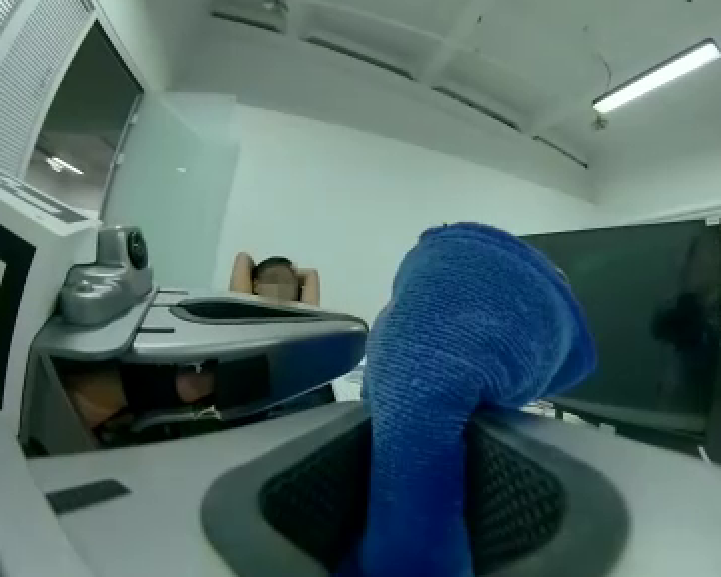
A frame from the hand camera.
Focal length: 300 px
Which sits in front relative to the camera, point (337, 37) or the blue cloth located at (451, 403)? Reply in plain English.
The blue cloth located at (451, 403), I think.
